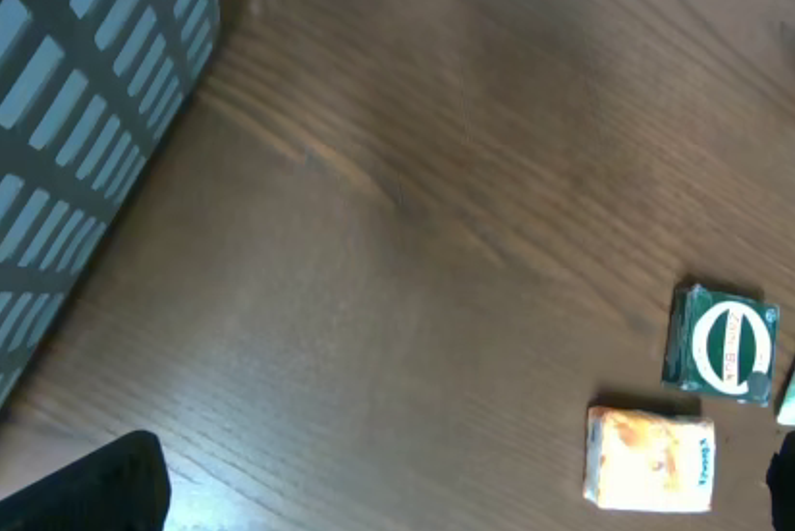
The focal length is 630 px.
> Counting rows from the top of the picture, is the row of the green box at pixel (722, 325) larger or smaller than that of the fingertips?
smaller
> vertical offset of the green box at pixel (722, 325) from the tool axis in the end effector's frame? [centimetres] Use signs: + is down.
14.0
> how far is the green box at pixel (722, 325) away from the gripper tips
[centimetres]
33.0
